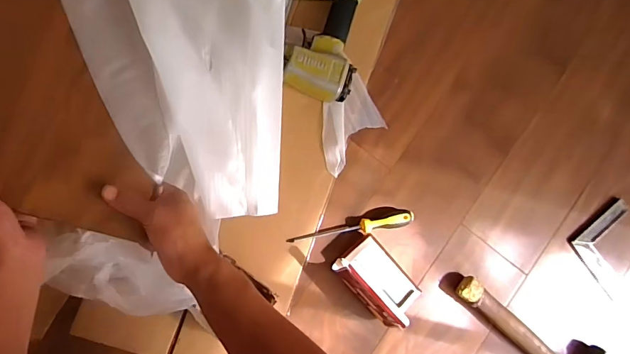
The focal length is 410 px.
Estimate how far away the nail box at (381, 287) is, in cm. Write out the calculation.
Edges: (342, 255), (408, 325)
Real span across the view: about 15.3 cm
Span in pixels = sqrt((408 - 342)^2 + (325 - 255)^2) = 96 px
Distance from the camera = focal length * real span / span in pixels = 410 * 15.3 / 96 = 65.3 cm
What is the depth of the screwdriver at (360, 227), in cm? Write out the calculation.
Edges: (286, 239), (414, 217)
Real span across the view: about 21.3 cm
Span in pixels = sqrt((414 - 286)^2 + (239 - 217)^2) = 130 px
Distance from the camera = focal length * real span / span in pixels = 410 * 21.3 / 130 = 67.2 cm
